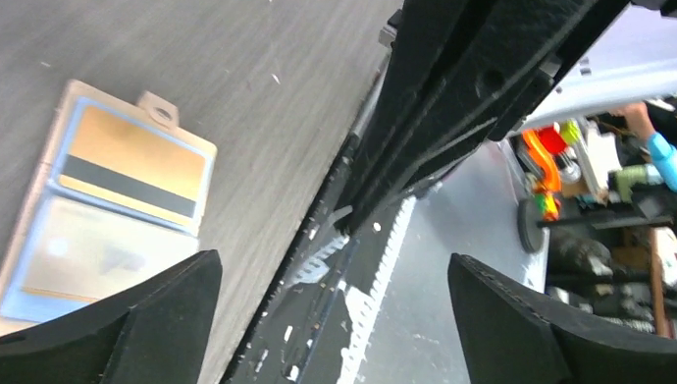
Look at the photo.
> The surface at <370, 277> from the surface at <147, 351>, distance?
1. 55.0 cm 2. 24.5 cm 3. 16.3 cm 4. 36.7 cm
4.
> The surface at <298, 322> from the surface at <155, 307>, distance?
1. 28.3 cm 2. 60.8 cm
1.
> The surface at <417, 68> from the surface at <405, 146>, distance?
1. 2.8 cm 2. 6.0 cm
1.
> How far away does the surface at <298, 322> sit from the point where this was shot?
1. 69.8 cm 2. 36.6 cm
2.
